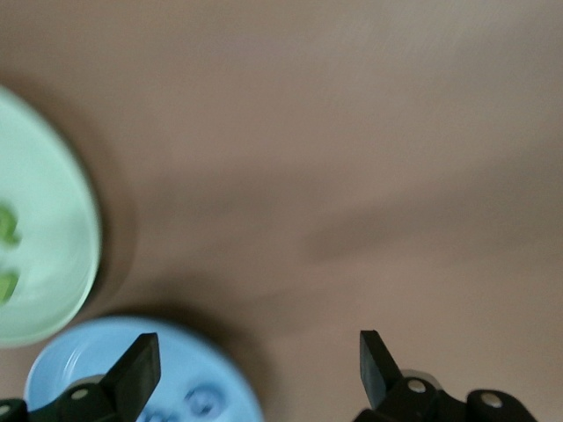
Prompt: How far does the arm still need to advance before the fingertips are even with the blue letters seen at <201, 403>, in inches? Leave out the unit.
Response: 4.4

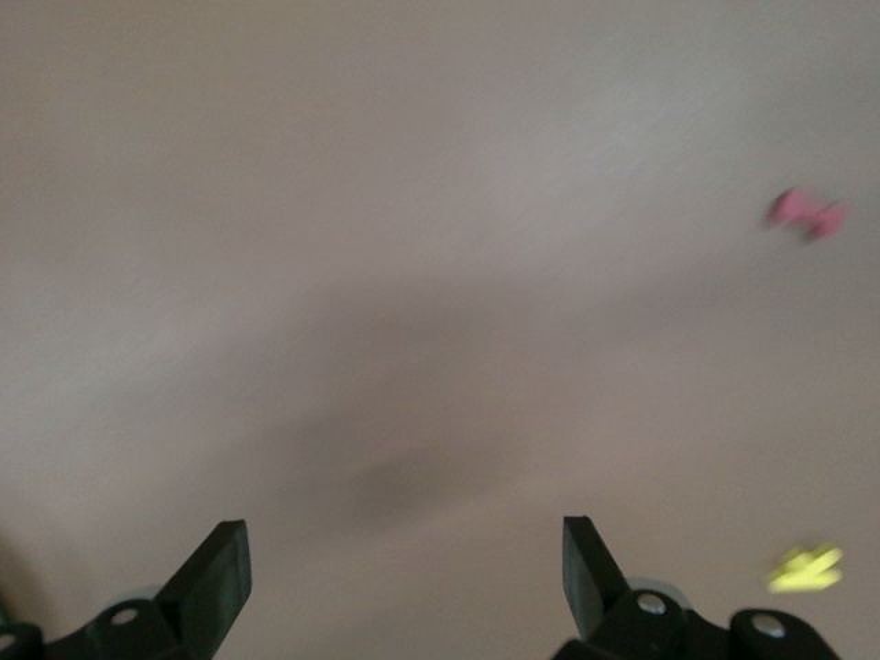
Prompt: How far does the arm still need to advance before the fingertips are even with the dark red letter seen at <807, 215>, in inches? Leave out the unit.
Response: 5.3

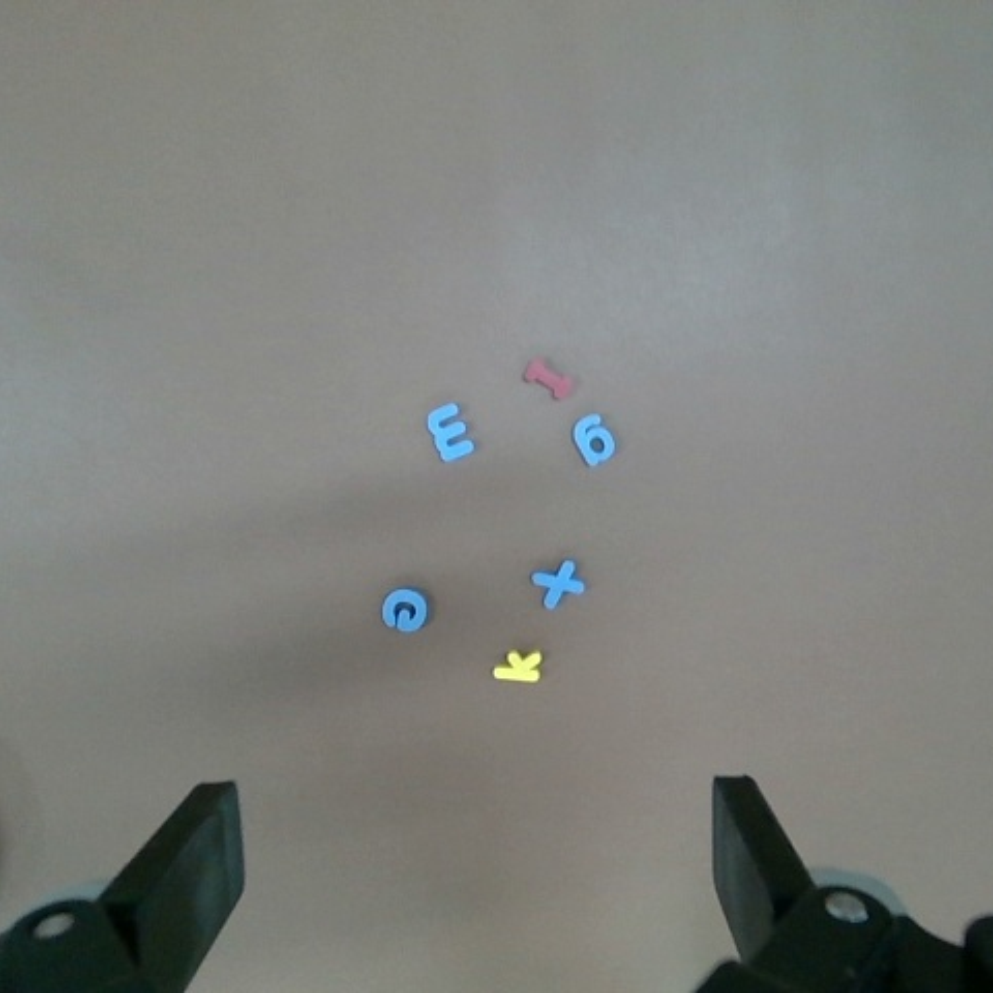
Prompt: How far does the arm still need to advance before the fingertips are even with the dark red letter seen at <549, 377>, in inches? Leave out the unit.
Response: 16.1

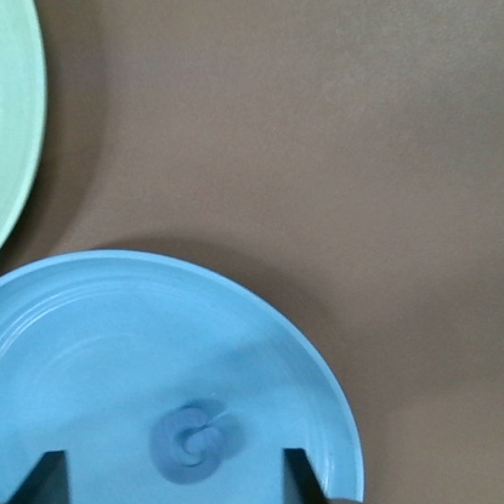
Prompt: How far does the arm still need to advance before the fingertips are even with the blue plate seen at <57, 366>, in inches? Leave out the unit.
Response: 2.4

